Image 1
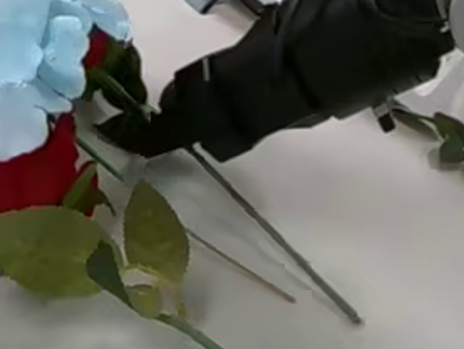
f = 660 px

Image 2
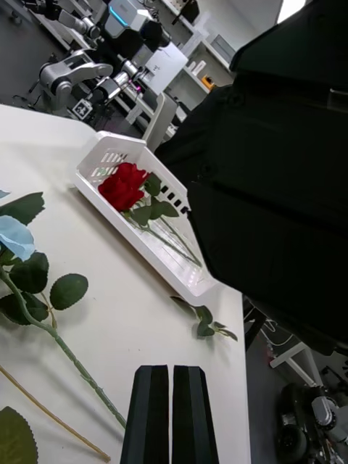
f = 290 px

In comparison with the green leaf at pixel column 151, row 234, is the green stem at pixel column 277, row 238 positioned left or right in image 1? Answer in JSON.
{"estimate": "right"}
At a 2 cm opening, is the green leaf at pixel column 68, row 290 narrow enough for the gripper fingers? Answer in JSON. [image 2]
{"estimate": false}
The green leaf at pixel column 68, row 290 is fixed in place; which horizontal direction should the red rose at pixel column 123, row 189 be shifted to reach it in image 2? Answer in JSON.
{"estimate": "left"}
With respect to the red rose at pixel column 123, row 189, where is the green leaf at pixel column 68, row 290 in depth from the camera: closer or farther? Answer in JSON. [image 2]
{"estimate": "closer"}
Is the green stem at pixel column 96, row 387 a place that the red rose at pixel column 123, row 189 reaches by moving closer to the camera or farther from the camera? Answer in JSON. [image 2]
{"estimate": "closer"}
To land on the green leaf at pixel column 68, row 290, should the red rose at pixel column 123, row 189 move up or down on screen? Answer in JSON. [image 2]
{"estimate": "down"}
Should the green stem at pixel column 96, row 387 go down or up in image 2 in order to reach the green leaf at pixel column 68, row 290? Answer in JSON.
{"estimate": "up"}
